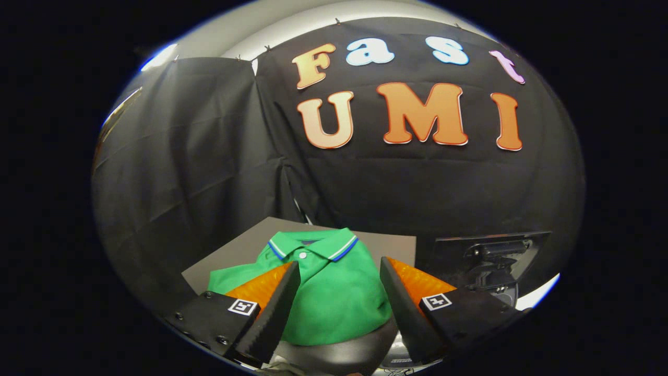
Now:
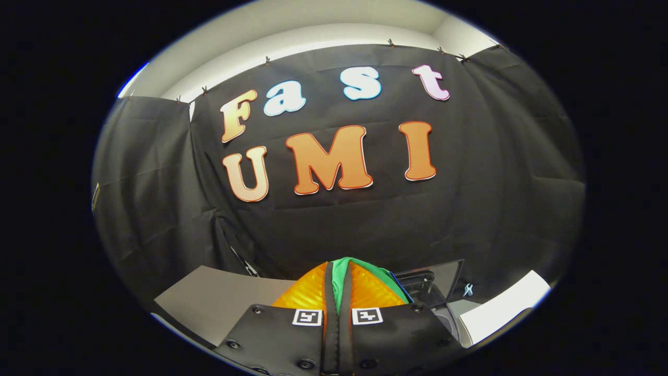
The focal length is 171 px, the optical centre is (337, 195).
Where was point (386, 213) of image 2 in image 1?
[474, 177]
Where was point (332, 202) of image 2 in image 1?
[423, 156]
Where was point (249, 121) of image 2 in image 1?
[329, 70]
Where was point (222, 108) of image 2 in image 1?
[294, 60]
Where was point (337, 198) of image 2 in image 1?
[428, 153]
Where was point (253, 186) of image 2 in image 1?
[334, 131]
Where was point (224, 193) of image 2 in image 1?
[295, 141]
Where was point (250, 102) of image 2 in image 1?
[329, 54]
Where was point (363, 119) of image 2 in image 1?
[456, 81]
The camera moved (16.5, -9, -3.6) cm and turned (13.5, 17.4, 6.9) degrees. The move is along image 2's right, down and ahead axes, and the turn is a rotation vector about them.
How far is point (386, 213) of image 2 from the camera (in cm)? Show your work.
In image 1: (474, 177)
Lens distortion: too large to triangulate
Depth by eye ≈ 76.6 cm
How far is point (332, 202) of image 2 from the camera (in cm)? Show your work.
In image 1: (423, 156)
Lens distortion: too large to triangulate
Depth by eye ≈ 80.4 cm
